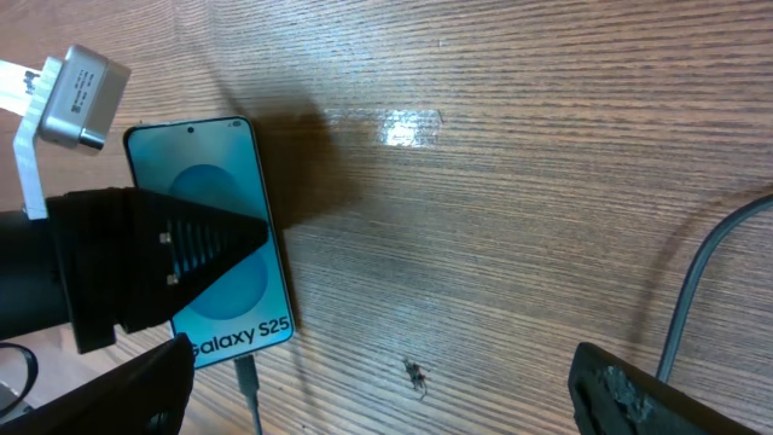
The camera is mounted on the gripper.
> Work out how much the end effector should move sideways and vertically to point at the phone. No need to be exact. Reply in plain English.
11 cm left and 1 cm up, then it's aligned.
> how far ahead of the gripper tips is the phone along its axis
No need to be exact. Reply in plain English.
14 cm ahead.
